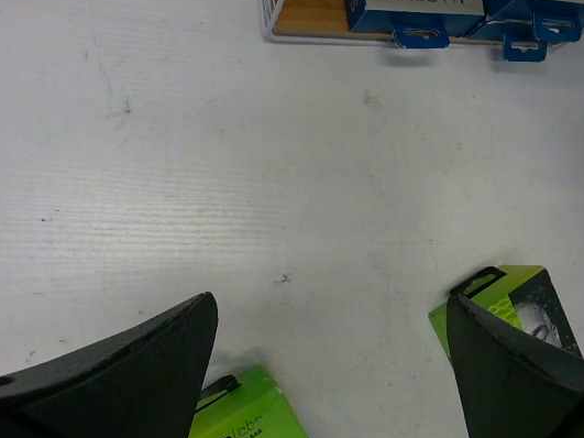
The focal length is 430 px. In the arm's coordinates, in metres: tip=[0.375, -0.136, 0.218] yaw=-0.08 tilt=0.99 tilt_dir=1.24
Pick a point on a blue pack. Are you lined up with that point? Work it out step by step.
Blue pack: at (423, 13)
Spot straight below the gripper: (251, 286)
Offset right in the picture ≈ 0.120 m
Offset up in the picture ≈ 0.216 m
Picture right, in the arm's axes = (cos(yaw), sin(yaw)) = (cos(-0.08), sin(-0.08)) = (0.997, -0.080)
Picture up, in the arm's axes = (-sin(yaw), cos(yaw)) = (0.080, 0.997)
Move = offset right × picture right + offset up × picture up = 0.120 × (0.997, -0.080) + 0.216 × (0.080, 0.997) = (0.137, 0.206) m
Target = tip + move = (0.375, -0.136) + (0.137, 0.206) = (0.512, 0.070) m
Distance to move = √(0.137² + 0.206²) = 0.247 m
Lined up (within 0.02 m)? 0.247 ≥ 0.02, so no
